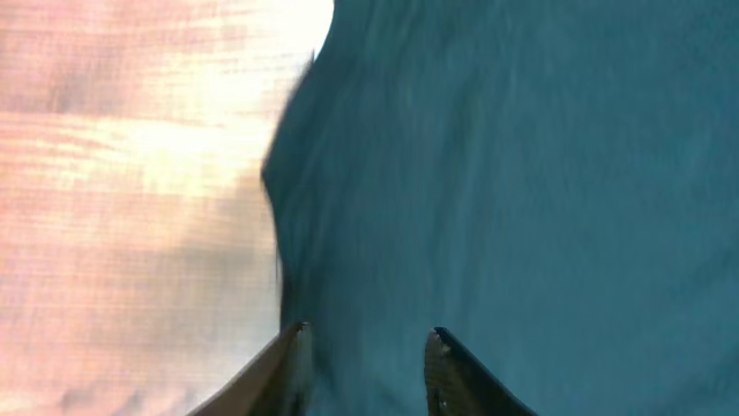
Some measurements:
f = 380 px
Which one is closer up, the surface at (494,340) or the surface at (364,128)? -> the surface at (364,128)
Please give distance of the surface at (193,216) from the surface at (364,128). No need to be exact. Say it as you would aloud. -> one hundred eight millimetres
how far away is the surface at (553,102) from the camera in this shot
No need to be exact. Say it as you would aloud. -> two hundred sixteen millimetres
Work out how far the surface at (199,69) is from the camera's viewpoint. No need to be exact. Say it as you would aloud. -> one hundred ninety-six millimetres
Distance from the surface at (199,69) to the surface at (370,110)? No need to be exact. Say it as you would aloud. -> ninety-two millimetres
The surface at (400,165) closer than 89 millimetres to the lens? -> no
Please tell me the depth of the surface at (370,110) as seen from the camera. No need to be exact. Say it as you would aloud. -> two hundred eight millimetres
